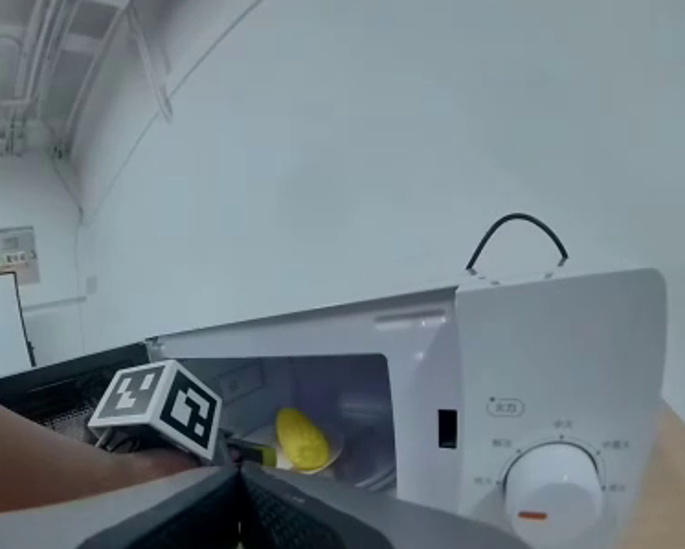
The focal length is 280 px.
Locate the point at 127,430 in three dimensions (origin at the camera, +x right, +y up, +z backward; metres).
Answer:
(-0.140, -0.105, -0.128)

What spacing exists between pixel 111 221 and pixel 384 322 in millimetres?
1952

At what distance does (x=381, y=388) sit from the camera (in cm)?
41.9

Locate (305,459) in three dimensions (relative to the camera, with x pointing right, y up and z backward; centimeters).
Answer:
(-3.2, -22.3, -29.1)

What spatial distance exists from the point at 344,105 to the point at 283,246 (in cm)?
42.5

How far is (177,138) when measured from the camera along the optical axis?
1022mm

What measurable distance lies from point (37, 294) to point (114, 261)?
0.882m

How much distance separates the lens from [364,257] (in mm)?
730

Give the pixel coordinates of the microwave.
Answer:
(540, 403)

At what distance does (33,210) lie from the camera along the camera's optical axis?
4.507ft

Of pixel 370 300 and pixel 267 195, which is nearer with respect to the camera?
pixel 370 300

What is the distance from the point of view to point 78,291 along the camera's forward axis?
5.204ft

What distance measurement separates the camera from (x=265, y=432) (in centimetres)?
37.2

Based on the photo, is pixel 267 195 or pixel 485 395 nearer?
pixel 485 395

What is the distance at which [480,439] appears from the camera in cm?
10.2

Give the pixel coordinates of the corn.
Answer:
(302, 441)

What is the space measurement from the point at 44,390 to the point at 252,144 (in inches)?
34.84

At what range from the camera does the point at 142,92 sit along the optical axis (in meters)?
1.136

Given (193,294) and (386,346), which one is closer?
(386,346)
